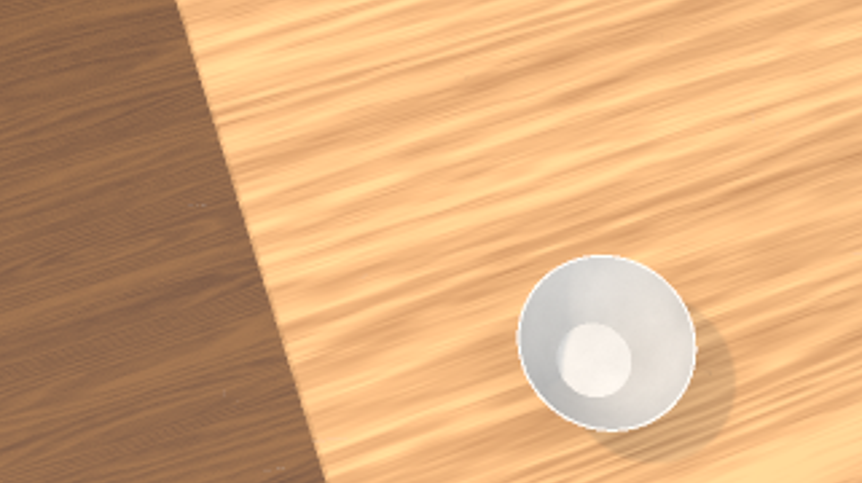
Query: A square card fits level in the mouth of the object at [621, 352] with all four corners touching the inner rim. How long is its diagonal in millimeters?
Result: 85 mm.
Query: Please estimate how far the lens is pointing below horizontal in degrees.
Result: 71 deg.
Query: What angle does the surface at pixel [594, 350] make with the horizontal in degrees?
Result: 0 deg.
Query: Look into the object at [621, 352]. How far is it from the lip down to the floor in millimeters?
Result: 39 mm.
